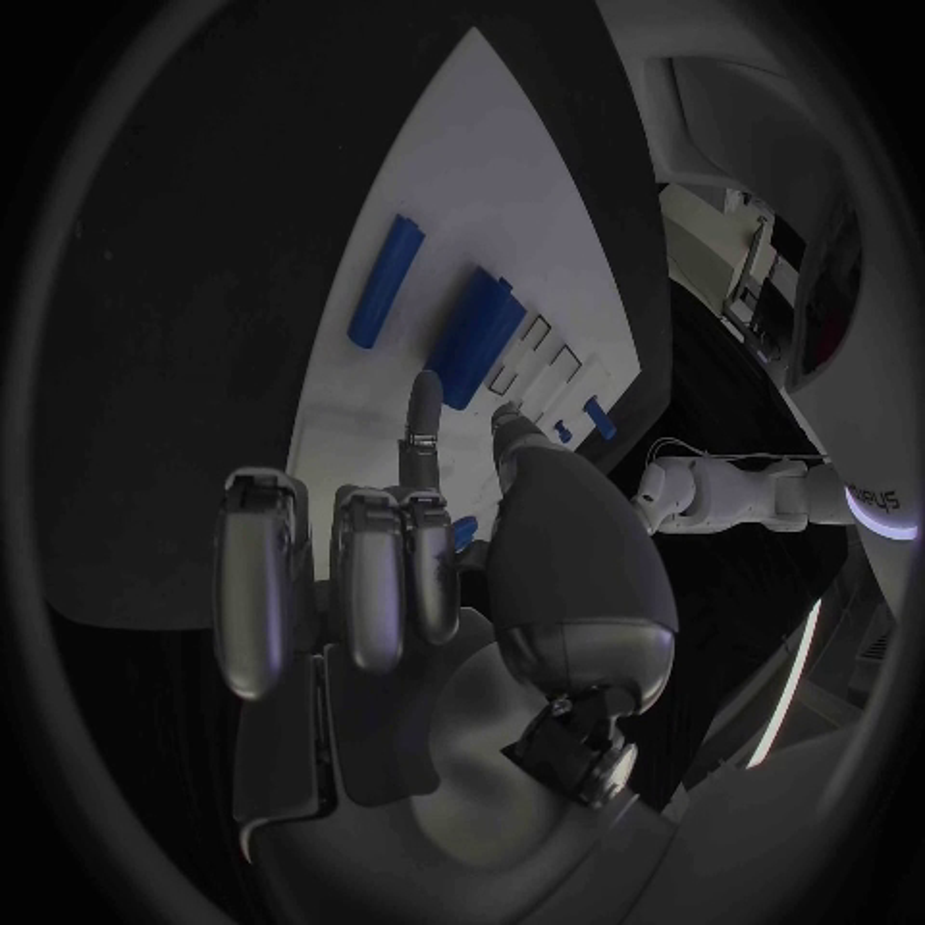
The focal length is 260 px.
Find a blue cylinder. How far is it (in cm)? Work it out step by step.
Pixel: (403, 241)
Edge pixels: (356, 342), (412, 221)
Span in the image = √((412 − 356)² + (342 − 221)²) = 133 px
True span ≈ 4.8 cm
Distance = focal length × true span / span in the image = 260 × 4.8 / 133 = 9.4 cm
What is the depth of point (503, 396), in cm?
19.4
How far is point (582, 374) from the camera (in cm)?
24.1
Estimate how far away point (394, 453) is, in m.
0.189
